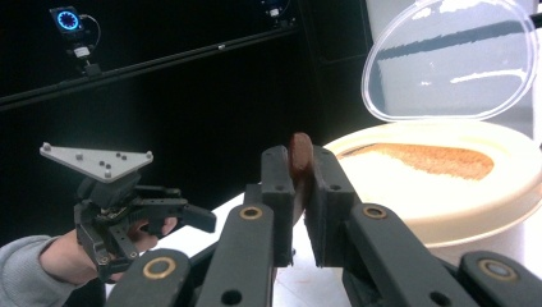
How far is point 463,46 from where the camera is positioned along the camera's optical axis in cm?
26.5

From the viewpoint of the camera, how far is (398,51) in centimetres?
31.9

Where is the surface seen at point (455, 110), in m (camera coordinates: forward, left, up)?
(0.274, -0.184, 0.042)

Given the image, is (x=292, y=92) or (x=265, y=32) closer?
(x=265, y=32)

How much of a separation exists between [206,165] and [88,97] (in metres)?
0.534

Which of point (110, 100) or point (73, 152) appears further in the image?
point (110, 100)

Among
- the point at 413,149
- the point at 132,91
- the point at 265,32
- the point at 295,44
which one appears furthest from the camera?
the point at 295,44

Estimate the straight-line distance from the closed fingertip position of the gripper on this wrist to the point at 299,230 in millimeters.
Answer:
360

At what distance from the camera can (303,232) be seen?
443mm

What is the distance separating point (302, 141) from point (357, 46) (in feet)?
4.901

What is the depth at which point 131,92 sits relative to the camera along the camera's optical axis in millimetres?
1057

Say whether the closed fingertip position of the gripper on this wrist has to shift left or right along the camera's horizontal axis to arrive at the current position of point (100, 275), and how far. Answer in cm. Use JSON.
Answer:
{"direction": "left", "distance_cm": 15.3}

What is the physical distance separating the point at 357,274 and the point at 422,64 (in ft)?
0.968

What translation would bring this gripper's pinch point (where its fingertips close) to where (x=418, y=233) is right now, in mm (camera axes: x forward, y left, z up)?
(65, -86, -45)

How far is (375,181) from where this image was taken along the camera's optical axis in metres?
0.263

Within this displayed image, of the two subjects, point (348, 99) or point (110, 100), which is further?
point (348, 99)

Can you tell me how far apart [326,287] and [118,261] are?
0.754 feet

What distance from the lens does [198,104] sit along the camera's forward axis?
1.230 m

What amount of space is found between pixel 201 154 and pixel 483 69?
114.3cm

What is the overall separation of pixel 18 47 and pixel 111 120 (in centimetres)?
33.1

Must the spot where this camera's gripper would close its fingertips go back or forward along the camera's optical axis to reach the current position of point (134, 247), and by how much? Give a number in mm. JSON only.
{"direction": "forward", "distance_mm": 144}

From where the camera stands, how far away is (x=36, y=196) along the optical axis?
3.064 feet

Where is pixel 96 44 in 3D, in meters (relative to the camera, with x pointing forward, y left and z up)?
(0.972, 0.613, 0.384)

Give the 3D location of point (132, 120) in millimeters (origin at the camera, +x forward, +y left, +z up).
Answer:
(1078, 538, 125)

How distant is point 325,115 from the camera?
1.586 meters

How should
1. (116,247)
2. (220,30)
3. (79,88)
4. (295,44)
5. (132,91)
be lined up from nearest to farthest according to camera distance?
(116,247) < (79,88) < (132,91) < (220,30) < (295,44)

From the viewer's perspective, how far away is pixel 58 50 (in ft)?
3.000
